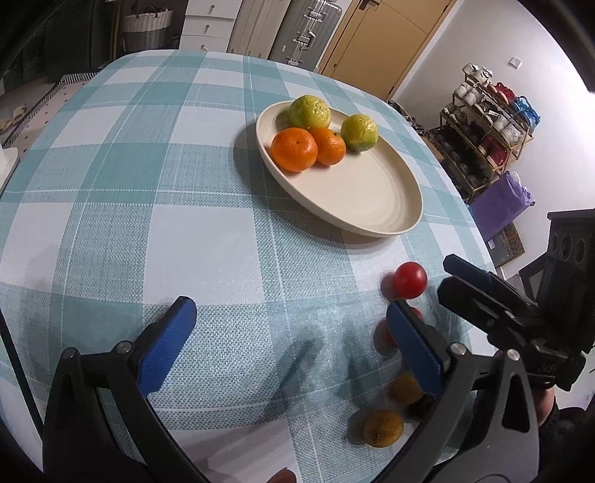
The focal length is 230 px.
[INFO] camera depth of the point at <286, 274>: 6.7 inches
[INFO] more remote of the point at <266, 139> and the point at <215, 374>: the point at <266, 139>
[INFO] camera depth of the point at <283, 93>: 13.6 inches
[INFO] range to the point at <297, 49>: 51.6 inches
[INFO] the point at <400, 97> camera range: 87.4 inches
